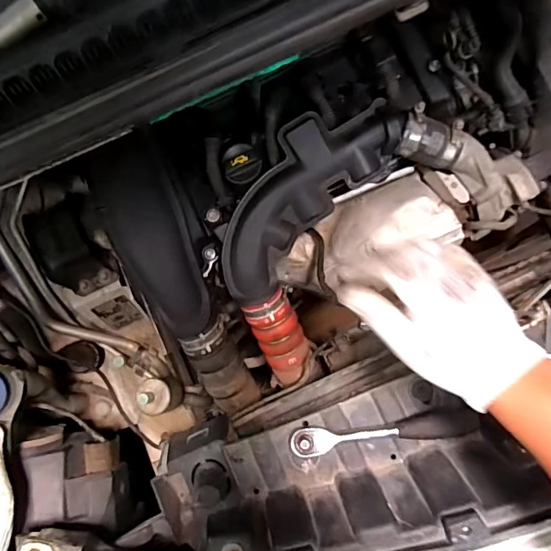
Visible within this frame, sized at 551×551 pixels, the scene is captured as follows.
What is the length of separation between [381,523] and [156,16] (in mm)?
492

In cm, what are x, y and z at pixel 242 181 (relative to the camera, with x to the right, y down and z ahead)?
(-4.5, -12.2, 58.9)

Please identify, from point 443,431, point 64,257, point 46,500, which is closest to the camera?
point 443,431

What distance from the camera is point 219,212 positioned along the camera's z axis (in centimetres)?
59.6

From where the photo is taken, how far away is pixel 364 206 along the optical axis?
2.029ft

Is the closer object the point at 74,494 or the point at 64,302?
the point at 74,494

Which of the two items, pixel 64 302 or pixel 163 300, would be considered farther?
pixel 64 302

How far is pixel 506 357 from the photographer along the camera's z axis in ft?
1.194

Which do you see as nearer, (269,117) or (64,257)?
(269,117)

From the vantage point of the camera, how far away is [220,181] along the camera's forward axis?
0.580 m

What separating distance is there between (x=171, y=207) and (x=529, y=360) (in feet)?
1.310

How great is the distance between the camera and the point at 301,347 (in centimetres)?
63.8

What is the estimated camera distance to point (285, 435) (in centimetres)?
51.4

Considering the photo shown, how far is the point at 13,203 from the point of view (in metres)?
0.675

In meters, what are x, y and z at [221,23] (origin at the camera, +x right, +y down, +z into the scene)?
(-0.045, -0.206, 0.369)

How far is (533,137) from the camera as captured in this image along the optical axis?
2.023 ft

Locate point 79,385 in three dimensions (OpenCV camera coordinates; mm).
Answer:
(-350, 195, 799)

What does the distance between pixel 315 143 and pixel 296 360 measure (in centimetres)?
28.8

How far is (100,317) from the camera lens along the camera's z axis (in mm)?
757

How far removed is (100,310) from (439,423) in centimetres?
53.7

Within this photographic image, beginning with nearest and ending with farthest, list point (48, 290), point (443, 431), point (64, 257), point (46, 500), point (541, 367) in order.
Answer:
point (541, 367) < point (443, 431) < point (46, 500) < point (64, 257) < point (48, 290)

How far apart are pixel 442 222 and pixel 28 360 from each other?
670mm

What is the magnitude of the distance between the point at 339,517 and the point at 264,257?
30.0 centimetres
